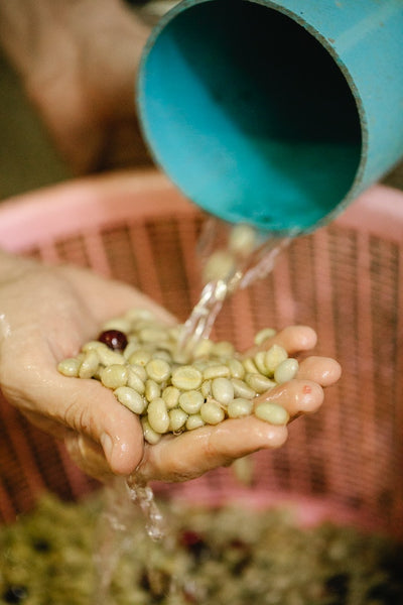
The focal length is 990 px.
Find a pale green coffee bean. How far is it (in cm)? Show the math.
Pixel: (158, 415)
Endpoints: (155, 399), (161, 433)
Apparent size = √((161 - 155)² + (433 - 399)²) = 35 px
True size ≈ 1.2 cm
Depth = focal length × true size / apparent size = 990 × 1.2 / 35 = 33.9 cm
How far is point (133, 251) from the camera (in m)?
0.502
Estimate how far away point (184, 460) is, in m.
0.340
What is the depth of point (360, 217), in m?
0.444
